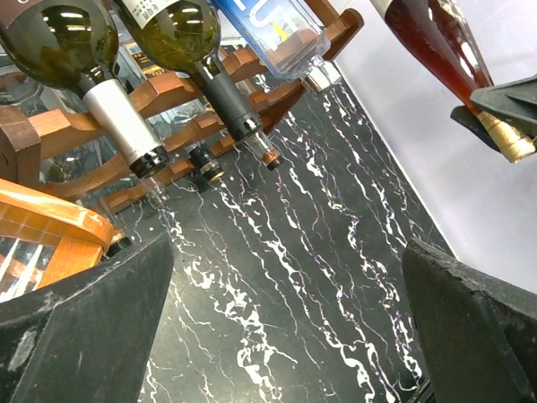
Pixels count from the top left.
- Suppose an object were set at the exact midpoint of the wine bottle located at <164, 8> and the blue bottle located at <277, 28>. Would it show up left of the wine bottle located at <164, 8> in the image?
= no
- Which side of the frame should the arm head for if it wants to touch the wine bottle located at <164, 8>: left or right?
= left
